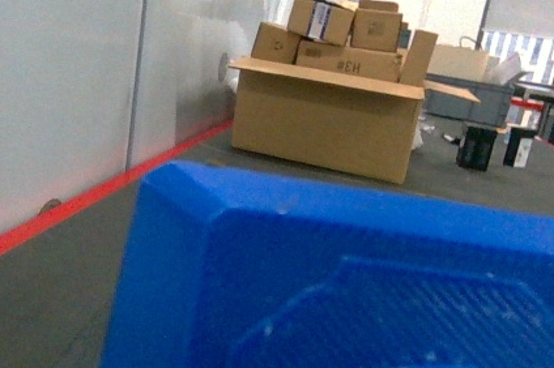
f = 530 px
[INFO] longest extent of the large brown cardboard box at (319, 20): 16 cm
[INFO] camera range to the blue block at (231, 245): 7 cm
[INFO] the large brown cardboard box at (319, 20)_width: 10 cm
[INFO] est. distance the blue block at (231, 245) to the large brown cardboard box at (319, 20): 138 cm
